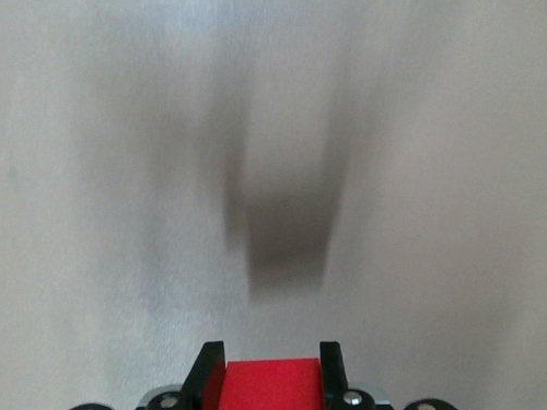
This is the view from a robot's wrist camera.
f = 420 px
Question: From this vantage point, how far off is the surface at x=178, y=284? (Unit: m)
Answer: 0.198 m from the camera.

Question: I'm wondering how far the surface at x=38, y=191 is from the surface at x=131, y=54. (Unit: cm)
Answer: 6.8 cm or so.

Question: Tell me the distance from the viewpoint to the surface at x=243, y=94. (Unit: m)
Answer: Roughly 0.173 m from the viewpoint.

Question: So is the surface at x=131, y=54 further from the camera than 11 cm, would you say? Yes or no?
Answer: yes

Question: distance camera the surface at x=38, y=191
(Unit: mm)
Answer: About 177 mm.

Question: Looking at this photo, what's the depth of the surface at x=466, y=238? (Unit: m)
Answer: 0.207 m, roughly.

